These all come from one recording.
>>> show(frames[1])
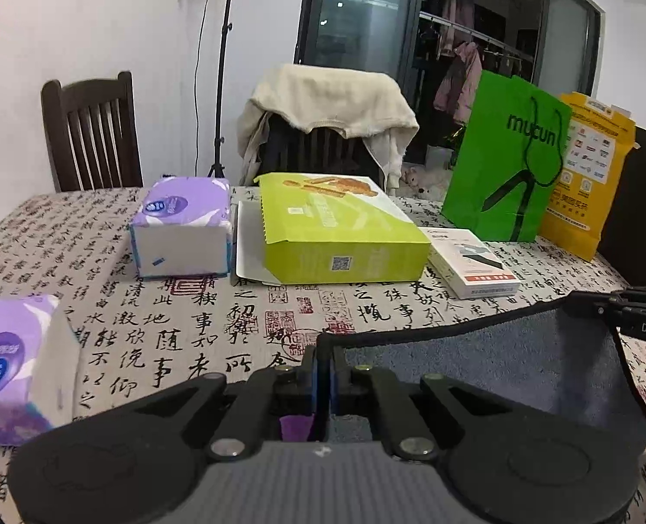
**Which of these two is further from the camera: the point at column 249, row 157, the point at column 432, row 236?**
the point at column 249, row 157

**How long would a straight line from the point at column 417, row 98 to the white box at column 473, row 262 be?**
306.3 cm

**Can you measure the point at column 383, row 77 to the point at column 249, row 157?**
60.9 cm

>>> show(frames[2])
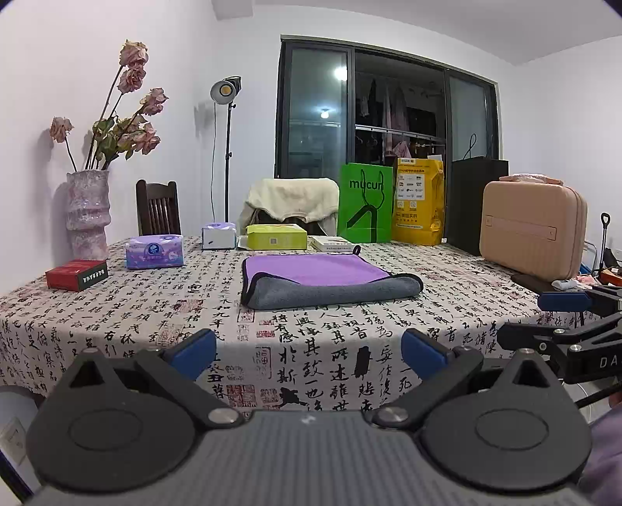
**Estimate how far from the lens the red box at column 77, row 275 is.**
39.9 cm

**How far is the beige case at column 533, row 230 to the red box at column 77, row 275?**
96.8 cm

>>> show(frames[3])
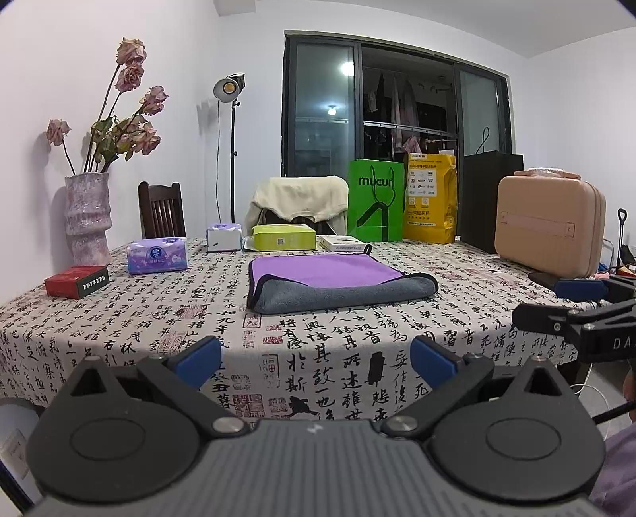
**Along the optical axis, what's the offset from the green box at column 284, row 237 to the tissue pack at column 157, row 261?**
-23.2 cm

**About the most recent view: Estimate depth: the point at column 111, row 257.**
71.8 cm

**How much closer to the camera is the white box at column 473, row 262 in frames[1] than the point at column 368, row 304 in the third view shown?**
6.4 cm

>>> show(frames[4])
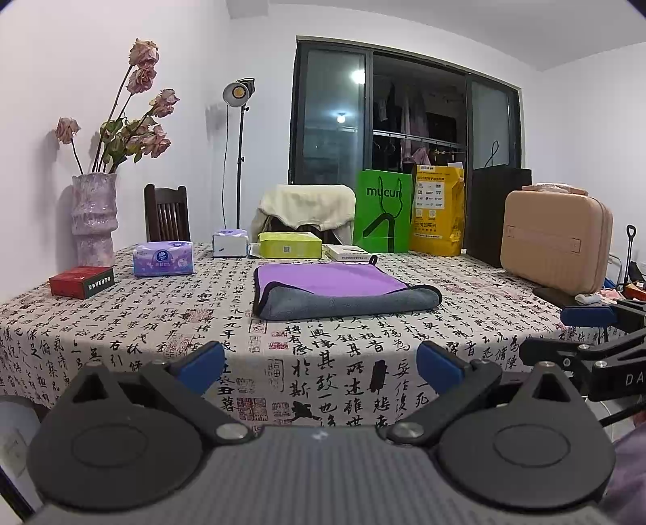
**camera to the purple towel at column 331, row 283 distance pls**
57.6 cm

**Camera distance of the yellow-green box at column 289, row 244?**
80.3 cm

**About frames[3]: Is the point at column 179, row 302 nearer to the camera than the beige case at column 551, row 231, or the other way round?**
the point at column 179, row 302

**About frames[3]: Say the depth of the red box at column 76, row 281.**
39.2 cm

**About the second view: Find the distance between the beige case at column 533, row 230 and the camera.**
53.8 cm

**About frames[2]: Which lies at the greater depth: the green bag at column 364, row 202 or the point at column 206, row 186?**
the point at column 206, row 186

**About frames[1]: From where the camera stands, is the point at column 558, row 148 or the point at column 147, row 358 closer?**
the point at column 147, row 358

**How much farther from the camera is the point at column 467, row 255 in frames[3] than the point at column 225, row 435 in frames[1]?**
70.9 cm

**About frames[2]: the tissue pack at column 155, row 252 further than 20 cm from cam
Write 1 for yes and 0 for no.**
1

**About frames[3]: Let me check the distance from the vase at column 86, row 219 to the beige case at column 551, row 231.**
107.6 cm

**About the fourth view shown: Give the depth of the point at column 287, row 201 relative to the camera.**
171.6 cm

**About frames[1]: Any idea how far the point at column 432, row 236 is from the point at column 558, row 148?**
28.9 cm

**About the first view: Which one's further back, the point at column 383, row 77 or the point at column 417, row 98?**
the point at column 417, row 98

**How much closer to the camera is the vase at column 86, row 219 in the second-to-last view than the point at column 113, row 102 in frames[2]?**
17.8 cm

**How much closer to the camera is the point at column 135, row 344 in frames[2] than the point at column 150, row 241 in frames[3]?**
29.2 cm

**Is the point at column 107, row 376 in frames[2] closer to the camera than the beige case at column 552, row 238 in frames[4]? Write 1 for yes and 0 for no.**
1

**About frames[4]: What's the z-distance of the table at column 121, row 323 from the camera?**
34.3 cm

